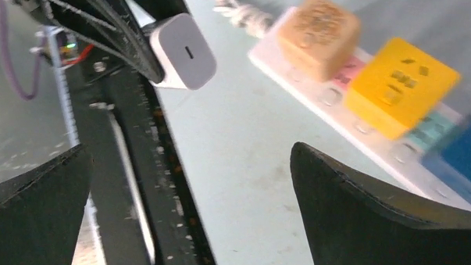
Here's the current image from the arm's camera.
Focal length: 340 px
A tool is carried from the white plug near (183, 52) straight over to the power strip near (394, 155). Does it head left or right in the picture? right
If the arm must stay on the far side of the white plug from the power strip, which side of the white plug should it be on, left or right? left
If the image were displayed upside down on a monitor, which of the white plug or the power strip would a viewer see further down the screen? the white plug
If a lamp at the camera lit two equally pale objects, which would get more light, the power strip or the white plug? the white plug
